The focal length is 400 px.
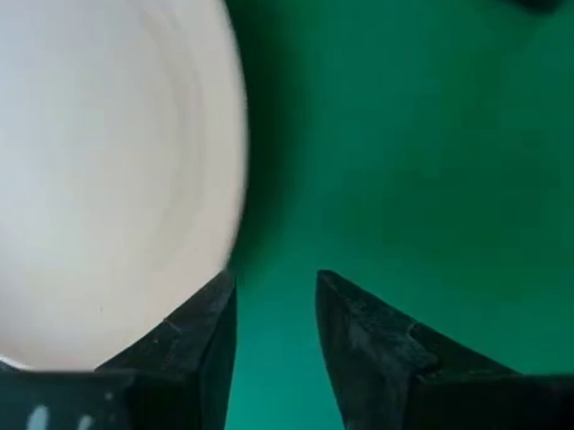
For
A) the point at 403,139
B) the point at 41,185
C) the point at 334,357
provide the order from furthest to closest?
the point at 41,185 → the point at 403,139 → the point at 334,357

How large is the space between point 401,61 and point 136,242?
0.378 ft

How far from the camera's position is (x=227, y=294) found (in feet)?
0.28

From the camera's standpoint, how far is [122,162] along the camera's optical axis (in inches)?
6.03

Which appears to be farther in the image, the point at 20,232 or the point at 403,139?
the point at 20,232

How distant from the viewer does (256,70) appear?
0.14 metres

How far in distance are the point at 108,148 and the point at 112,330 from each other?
7.6cm

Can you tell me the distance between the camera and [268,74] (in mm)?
135

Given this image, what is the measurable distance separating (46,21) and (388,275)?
16.0 cm

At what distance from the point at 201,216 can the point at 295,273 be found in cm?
3.9

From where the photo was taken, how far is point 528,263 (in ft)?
0.39

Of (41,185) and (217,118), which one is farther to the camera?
(41,185)

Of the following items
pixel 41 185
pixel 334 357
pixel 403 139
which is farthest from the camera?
pixel 41 185

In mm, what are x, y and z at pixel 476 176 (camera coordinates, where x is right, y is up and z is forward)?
(53, 11, 119)

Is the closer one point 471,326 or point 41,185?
point 471,326

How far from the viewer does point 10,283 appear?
0.568ft

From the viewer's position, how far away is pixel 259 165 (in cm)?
14.3

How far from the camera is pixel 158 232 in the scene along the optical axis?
15.3 centimetres

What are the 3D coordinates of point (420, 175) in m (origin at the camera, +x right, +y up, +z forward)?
(0.039, 0.012, 0.124)

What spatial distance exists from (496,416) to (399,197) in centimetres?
8.8

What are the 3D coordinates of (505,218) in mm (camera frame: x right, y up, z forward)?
(61, -1, 118)

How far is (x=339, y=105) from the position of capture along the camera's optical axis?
0.13 m

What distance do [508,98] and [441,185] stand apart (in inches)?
1.10
